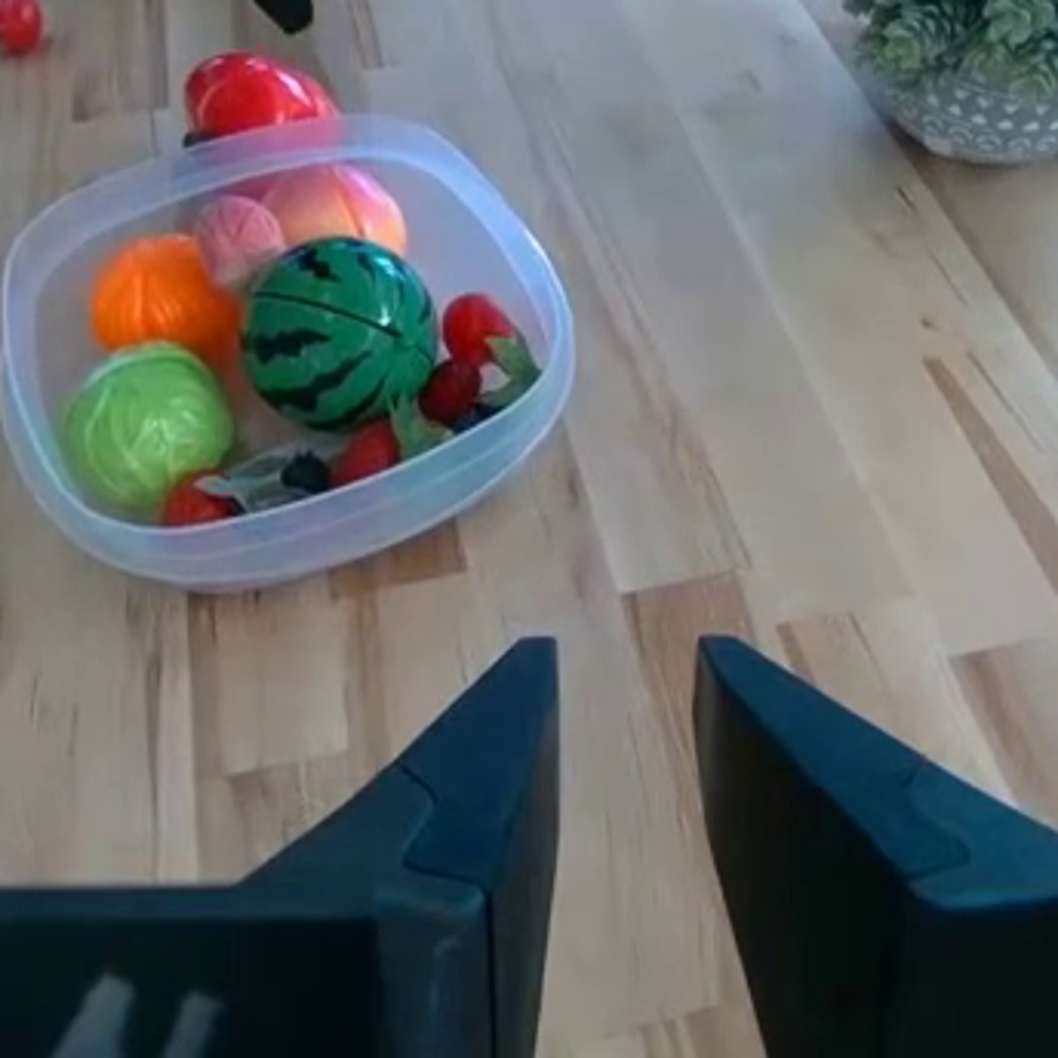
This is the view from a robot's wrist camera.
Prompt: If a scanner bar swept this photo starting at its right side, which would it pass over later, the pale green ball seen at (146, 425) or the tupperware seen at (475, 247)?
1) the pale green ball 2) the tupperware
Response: 1)

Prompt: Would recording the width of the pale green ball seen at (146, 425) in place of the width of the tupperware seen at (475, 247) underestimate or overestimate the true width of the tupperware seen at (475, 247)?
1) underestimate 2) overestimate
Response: 1)

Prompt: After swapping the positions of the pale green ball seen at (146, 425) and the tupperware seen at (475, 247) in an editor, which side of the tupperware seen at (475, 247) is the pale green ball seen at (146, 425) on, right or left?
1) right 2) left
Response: 1)

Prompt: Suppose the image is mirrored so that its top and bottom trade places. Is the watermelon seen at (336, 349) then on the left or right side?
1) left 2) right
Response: 1)

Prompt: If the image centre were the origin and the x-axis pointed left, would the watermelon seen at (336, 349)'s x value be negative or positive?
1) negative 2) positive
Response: 2)

